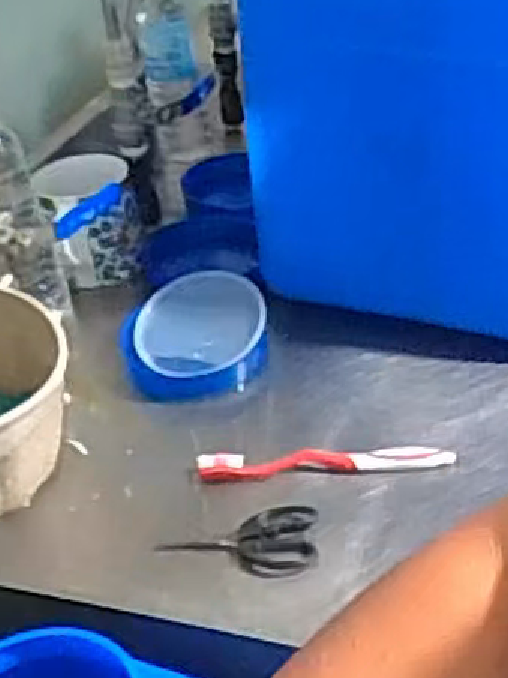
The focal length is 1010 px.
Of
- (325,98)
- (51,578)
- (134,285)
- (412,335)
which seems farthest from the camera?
(134,285)

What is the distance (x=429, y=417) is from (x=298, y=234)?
187mm

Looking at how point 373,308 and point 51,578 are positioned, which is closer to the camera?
point 51,578

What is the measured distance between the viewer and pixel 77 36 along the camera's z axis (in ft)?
4.061

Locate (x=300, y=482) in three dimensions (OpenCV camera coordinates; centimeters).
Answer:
(3.5, 10.4, 74.2)

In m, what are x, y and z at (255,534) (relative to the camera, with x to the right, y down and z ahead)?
(0.002, 0.133, 0.699)

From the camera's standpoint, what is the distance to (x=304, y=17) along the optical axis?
29.63 inches

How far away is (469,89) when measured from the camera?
704mm

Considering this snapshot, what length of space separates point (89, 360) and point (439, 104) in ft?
1.175

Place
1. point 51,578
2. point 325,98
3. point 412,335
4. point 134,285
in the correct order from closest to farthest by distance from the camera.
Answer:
point 51,578 → point 325,98 → point 412,335 → point 134,285

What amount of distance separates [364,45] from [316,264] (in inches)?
7.70

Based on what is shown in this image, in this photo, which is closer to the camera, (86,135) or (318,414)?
(318,414)

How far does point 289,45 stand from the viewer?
77.2cm

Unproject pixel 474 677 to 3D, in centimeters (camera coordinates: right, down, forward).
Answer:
(7.6, 11.7, 34.6)

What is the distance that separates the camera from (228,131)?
4.019ft

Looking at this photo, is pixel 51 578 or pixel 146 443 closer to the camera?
pixel 51 578

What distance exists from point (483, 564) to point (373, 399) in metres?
0.458

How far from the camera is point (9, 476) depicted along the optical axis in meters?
0.720

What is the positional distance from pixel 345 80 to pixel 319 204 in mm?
107

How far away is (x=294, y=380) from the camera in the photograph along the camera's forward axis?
82.8 cm

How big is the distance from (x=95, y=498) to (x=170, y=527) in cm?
6.7

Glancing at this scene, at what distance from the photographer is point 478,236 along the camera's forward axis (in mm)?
750

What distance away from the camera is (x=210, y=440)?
0.786m
